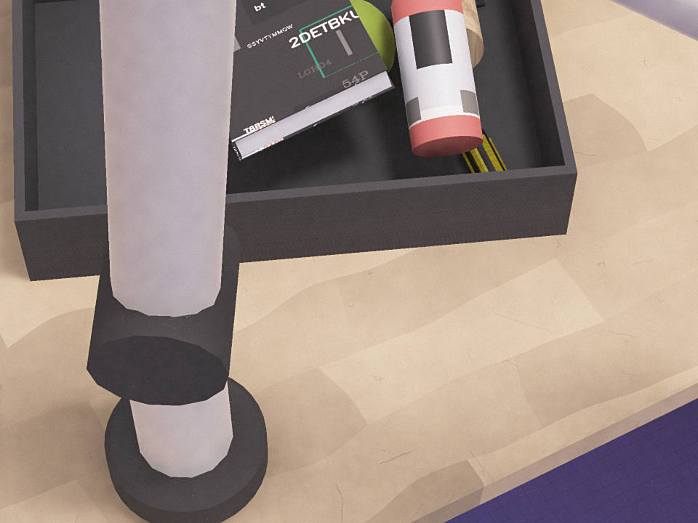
The book at <298, 69> sits 1.3 m from the camera.
Between the spot at <511, 326> and the book at <298, 69>, the distance is 0.2 m.
Looking at the spot at <162, 208> and the spot at <448, 147>, the one further back is the spot at <448, 147>.
The spot at <408, 18> has a depth from the camera of 1.3 m.
The vector from the spot at <448, 147> to the spot at <501, 105> has a length of 0.1 m.
